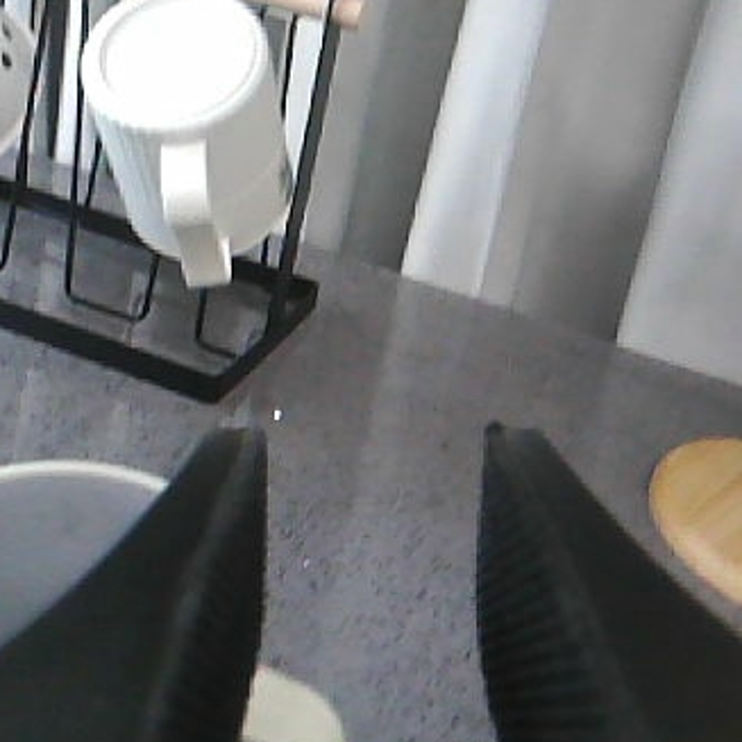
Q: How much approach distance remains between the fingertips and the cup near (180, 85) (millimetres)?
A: ~361 mm
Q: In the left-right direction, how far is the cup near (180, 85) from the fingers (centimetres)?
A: 8.2 cm to the left
